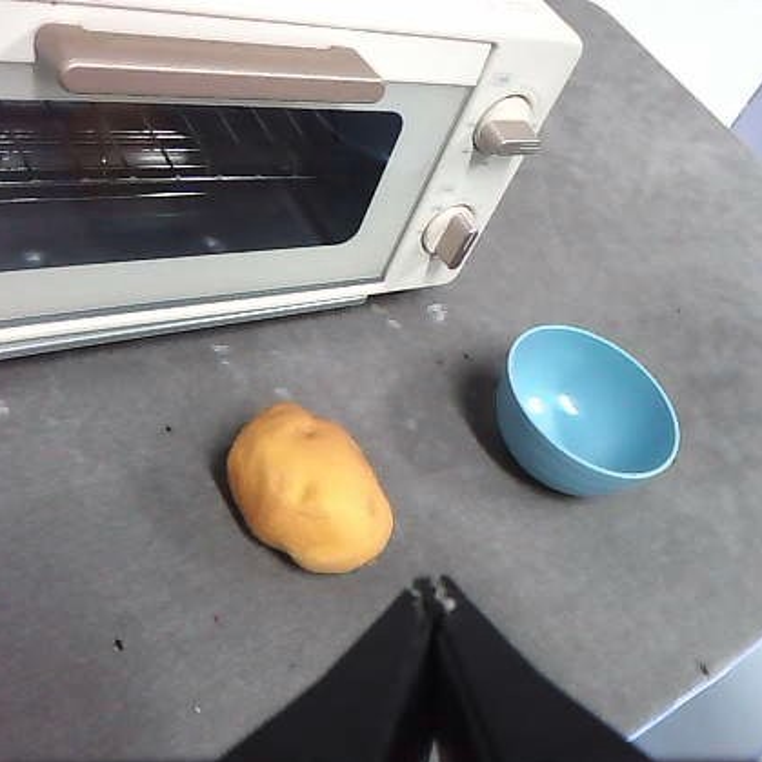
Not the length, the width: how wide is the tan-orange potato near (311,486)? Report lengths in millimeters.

About 68mm.

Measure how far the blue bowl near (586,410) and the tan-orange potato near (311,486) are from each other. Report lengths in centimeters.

About 23.8cm.

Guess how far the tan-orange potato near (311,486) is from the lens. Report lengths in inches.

About 15.5in.

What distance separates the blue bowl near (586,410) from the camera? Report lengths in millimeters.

About 562mm.

